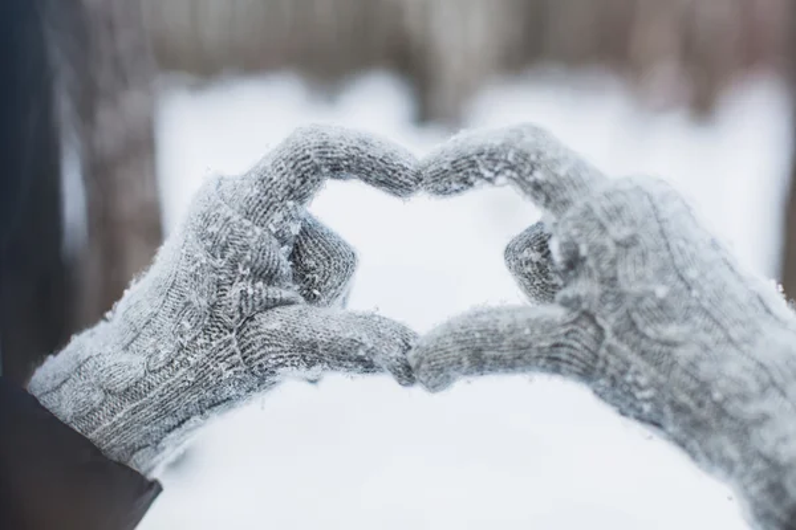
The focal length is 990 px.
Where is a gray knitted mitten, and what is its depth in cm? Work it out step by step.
Location: (231, 305)
Edges: (82, 432), (409, 154)
Span in the image = √((409 − 82)² + (432 − 154)²) = 429 px
True span ≈ 17.5 cm
Depth = focal length × true span / span in the image = 990 × 17.5 / 429 = 40.4 cm
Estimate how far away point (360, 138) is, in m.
0.396
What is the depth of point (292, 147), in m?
0.398
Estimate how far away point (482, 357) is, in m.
0.373
